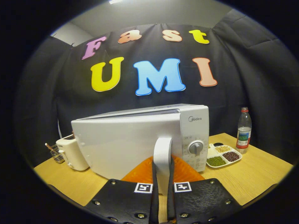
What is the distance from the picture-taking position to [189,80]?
2.024ft

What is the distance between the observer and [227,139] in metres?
0.39

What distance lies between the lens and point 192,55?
24.37 inches

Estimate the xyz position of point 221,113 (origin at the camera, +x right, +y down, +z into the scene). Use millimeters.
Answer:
(492, 6, 581)

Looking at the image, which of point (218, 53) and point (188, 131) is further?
point (218, 53)

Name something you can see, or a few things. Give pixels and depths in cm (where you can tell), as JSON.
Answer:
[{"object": "small wire basket", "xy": [56, 154]}, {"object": "round dial", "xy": [196, 147], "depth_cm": 20.6}, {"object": "wooden table", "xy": [260, 177]}, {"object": "vertical white door handle", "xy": [162, 152], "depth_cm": 11.3}, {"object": "clear water bottle", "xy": [243, 130]}, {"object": "white microwave", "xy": [135, 146], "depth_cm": 14.8}]

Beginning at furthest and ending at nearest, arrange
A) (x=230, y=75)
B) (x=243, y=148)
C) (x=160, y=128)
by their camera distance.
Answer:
(x=230, y=75) → (x=243, y=148) → (x=160, y=128)

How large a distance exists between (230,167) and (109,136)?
348mm

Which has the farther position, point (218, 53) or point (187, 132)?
point (218, 53)

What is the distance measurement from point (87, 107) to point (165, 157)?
0.77 meters

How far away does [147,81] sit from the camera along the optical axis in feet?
2.12

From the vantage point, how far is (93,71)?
691 mm

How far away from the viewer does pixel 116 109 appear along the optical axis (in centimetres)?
66.8

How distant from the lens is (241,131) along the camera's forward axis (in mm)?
250

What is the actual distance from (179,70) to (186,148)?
605 millimetres

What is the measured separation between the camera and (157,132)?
135 millimetres

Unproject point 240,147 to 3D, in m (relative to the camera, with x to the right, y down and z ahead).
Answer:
(0.333, 0.150, 0.243)

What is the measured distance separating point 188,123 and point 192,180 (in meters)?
0.15
